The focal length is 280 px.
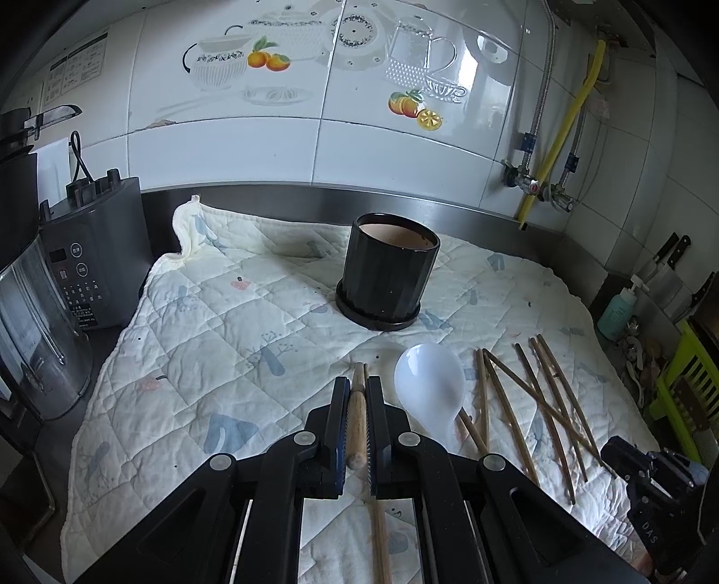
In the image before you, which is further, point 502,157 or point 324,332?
point 502,157

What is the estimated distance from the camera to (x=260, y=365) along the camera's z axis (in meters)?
0.26

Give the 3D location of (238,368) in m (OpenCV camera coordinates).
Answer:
(-0.120, 0.055, 0.251)

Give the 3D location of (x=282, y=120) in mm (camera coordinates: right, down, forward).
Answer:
(-117, -290, 331)

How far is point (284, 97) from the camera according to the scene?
0.31 meters

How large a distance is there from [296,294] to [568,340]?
1.516ft

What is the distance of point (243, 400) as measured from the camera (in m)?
0.23

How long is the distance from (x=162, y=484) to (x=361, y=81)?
1.768ft

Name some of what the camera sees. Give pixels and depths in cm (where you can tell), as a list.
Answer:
- black pot (387, 274): 29.5 cm
- quilted cloth (225, 324): 29.2 cm
- green rack (688, 382)
- loose chopsticks (534, 391): 28.9 cm
- grey appliance (86, 252)
- steel kettle (32, 342)

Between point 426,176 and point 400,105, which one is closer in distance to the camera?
point 400,105

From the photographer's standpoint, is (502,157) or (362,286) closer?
(362,286)

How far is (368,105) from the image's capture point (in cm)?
34.2

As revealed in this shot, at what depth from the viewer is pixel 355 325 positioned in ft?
1.09

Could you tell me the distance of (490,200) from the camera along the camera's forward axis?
496mm

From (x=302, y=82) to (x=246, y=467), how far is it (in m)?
0.45

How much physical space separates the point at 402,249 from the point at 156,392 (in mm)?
284

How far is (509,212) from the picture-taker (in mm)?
522

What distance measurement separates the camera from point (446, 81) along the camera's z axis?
32.5 centimetres
